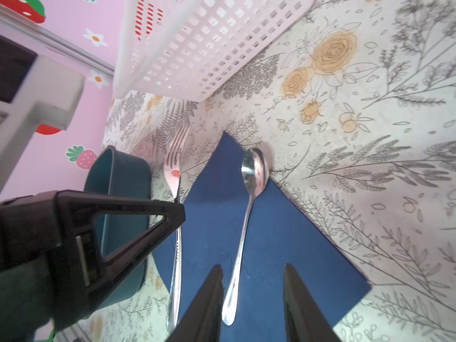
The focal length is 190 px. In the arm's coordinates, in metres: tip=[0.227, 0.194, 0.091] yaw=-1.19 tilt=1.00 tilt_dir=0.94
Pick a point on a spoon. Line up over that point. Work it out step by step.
Spoon: at (253, 169)
Spot straight below the gripper: (312, 261)
Offset right in the image ~ -0.045 m
Offset up in the image ~ 0.076 m
Image right, in the arm's axes = (cos(yaw), sin(yaw)) = (cos(-1.19), sin(-1.19)) = (0.372, -0.928)
Image up, in the arm's axes = (-sin(yaw), cos(yaw)) = (0.928, 0.372)
Move = offset right * image right + offset up * image up = -0.045 * (0.372, -0.928) + 0.076 * (0.928, 0.372) = (0.054, 0.070) m
Goal = tip + move = (0.227, 0.194) + (0.054, 0.070) = (0.281, 0.264) m
Length of the move = sqrt(0.054**2 + 0.070**2) = 0.088 m
Lined up to begin with (within 0.02 m)? 0.088 >= 0.02, so no
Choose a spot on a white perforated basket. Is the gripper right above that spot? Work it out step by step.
White perforated basket: at (188, 42)
Spot straight below the gripper: (312, 261)
Offset right in the image ~ -0.064 m
Offset up in the image ~ 0.180 m
Image right, in the arm's axes = (cos(yaw), sin(yaw)) = (cos(-1.19), sin(-1.19)) = (0.372, -0.928)
Image up, in the arm's axes = (-sin(yaw), cos(yaw)) = (0.928, 0.372)
Move = offset right * image right + offset up * image up = -0.064 * (0.372, -0.928) + 0.180 * (0.928, 0.372) = (0.143, 0.126) m
Goal = tip + move = (0.227, 0.194) + (0.143, 0.126) = (0.370, 0.320) m
Length of the move = sqrt(0.143**2 + 0.126**2) = 0.191 m
Lined up (within 0.02 m)? 0.191 >= 0.02, so no
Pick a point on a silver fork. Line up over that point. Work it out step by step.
Silver fork: at (171, 165)
Spot straight below the gripper: (312, 261)
Offset right in the image ~ -0.227 m
Offset up in the image ~ 0.123 m
Image right, in the arm's axes = (cos(yaw), sin(yaw)) = (cos(-1.19), sin(-1.19)) = (0.372, -0.928)
Image up, in the arm's axes = (-sin(yaw), cos(yaw)) = (0.928, 0.372)
Move = offset right * image right + offset up * image up = -0.227 * (0.372, -0.928) + 0.123 * (0.928, 0.372) = (0.030, 0.256) m
Goal = tip + move = (0.227, 0.194) + (0.030, 0.256) = (0.257, 0.450) m
Length of the move = sqrt(0.030**2 + 0.256**2) = 0.258 m
Lined up to begin with (within 0.02 m)? 0.258 >= 0.02, so no
